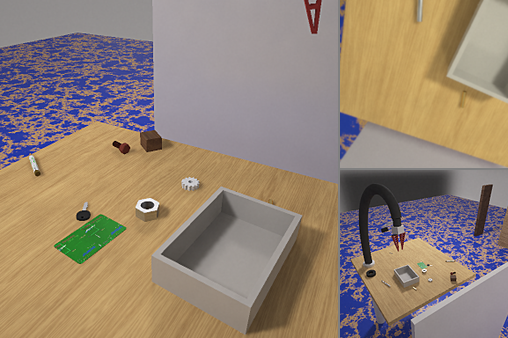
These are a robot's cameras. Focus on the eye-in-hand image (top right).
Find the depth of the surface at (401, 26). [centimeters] 36.3 cm
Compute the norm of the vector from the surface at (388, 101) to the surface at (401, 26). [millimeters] 157 mm
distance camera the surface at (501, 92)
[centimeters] 35.4 cm
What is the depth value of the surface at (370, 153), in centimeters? 72.5 cm
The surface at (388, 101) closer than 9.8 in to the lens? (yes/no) No
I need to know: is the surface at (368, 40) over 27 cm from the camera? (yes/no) Yes
